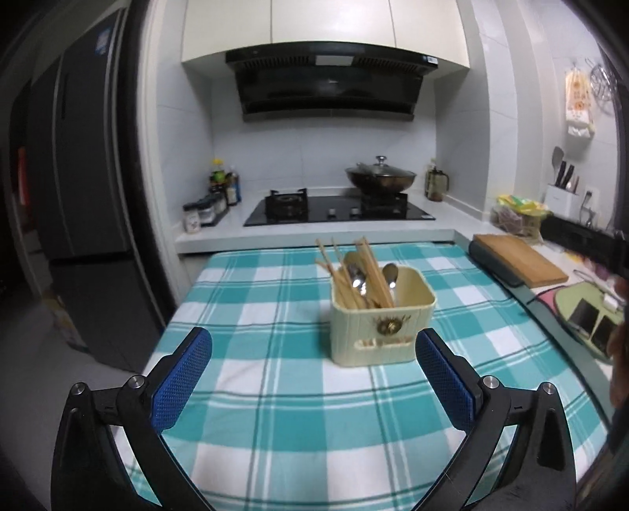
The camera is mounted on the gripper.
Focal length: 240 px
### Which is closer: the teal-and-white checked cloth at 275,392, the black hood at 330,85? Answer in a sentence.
The teal-and-white checked cloth at 275,392 and the black hood at 330,85 differ in depth, and the closer of them is the teal-and-white checked cloth.

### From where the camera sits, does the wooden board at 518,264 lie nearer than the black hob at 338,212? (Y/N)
Y

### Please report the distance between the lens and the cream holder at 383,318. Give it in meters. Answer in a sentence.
The camera sees the cream holder at 383,318 at a depth of 0.33 m.

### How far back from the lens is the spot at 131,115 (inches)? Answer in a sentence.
The camera is separated from the spot at 131,115 by 20 in.

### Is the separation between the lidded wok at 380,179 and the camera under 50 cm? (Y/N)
N

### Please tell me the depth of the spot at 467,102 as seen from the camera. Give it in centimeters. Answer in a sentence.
The spot at 467,102 lies at roughly 79 cm from the camera.

